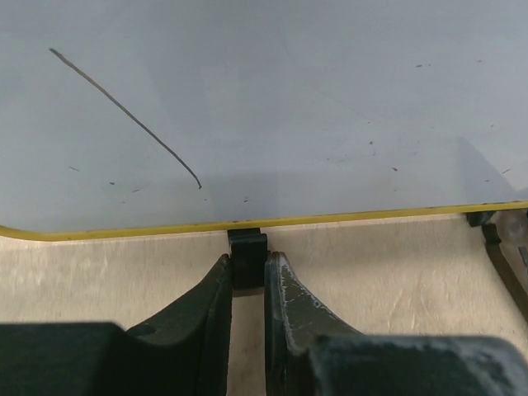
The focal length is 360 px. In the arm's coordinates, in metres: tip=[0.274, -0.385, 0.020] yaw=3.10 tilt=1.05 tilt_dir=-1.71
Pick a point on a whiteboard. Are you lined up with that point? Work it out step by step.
Whiteboard: at (333, 106)
Spot straight below the gripper: (255, 259)
Gap right in the picture ≈ 0.009 m
Gap up in the picture ≈ 0.031 m
Picture right, in the arm's axes = (cos(yaw), sin(yaw)) = (cos(3.10), sin(3.10)) = (-0.999, 0.042)
Picture up, in the arm's axes = (-sin(yaw), cos(yaw)) = (-0.042, -0.999)
Move = gap right × picture right + gap up × picture up = 0.009 × (-0.999, 0.042) + 0.031 × (-0.042, -0.999) = (-0.010, -0.031) m
Goal = tip + move = (0.274, -0.385) + (-0.010, -0.031) = (0.264, -0.416) m
Distance to move = √((-0.010)² + (-0.031)²) = 0.033 m
Lined up (within 0.02 m)? 0.033 ≥ 0.02, so no
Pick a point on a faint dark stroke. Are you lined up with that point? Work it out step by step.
Faint dark stroke: at (61, 57)
Spot straight below the gripper: (255, 259)
Gap right in the picture ≈ -0.046 m
Gap up in the picture ≈ 0.034 m
Picture right, in the arm's axes = (cos(yaw), sin(yaw)) = (cos(3.10), sin(3.10)) = (-0.999, 0.042)
Picture up, in the arm's axes = (-sin(yaw), cos(yaw)) = (-0.042, -0.999)
Move = gap right × picture right + gap up × picture up = -0.046 × (-0.999, 0.042) + 0.034 × (-0.042, -0.999) = (0.045, -0.036) m
Goal = tip + move = (0.274, -0.385) + (0.045, -0.036) = (0.319, -0.421) m
Distance to move = √(0.045² + (-0.036)²) = 0.058 m
Lined up (within 0.02 m)? 0.058 ≥ 0.02, so no
